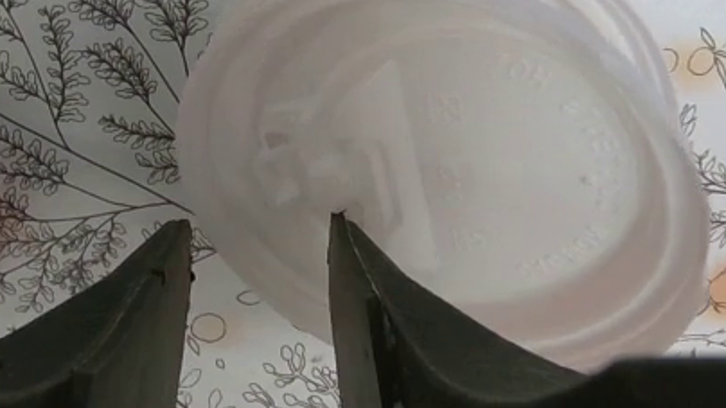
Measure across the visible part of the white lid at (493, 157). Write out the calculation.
True span ≈ 12.4 cm
Edges: (177, 123), (696, 179)
Span in pixels = √((696 - 177)² + (179 - 123)²) = 522 px
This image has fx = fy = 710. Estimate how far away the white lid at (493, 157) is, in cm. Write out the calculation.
Distance = focal length · true span / span in pixels = 710 · 12.4 / 522 = 16.9 cm
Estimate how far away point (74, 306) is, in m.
0.095
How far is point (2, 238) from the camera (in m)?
0.170
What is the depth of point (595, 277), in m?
0.170
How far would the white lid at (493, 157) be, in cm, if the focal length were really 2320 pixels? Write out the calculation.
Distance = focal length · true span / span in pixels = 2320 · 12.4 / 522 = 55.1 cm
